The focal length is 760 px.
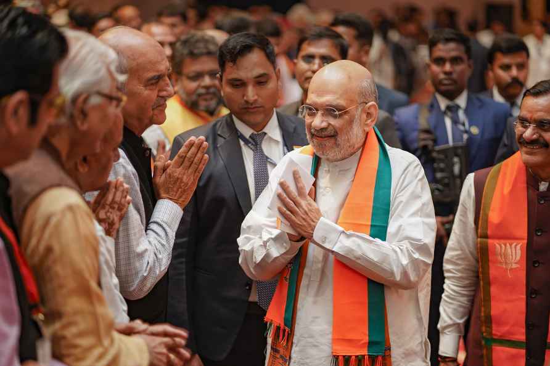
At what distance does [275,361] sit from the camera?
3.11 meters

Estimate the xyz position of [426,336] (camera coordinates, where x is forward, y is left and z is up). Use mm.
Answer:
(3051, -604, -614)

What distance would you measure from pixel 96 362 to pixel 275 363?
4.22ft

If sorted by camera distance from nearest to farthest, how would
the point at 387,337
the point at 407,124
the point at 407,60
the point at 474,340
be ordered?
the point at 387,337 < the point at 474,340 < the point at 407,124 < the point at 407,60

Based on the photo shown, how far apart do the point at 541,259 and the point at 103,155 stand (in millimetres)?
1972

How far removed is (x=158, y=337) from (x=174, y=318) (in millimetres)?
1184

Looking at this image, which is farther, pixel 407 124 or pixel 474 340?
pixel 407 124

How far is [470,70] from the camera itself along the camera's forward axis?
543cm

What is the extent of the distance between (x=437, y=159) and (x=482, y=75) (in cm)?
422

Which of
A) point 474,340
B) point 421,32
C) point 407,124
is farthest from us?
point 421,32

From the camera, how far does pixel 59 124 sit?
2031 mm

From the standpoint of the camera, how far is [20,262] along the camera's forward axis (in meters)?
1.87

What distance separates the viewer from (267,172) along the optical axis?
369cm

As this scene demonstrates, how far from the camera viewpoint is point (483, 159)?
15.8ft

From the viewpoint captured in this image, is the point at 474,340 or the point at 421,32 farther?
the point at 421,32

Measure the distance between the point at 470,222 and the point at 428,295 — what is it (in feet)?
1.77

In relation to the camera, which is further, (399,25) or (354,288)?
(399,25)

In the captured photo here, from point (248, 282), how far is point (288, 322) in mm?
592

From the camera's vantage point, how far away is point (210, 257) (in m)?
3.59

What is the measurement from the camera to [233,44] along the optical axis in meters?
3.77

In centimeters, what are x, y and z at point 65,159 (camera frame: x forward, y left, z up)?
(210, 58, 6)

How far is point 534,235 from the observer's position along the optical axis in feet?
11.0

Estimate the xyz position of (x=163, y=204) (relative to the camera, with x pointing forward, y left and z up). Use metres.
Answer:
(2.98, 0.44, -0.08)
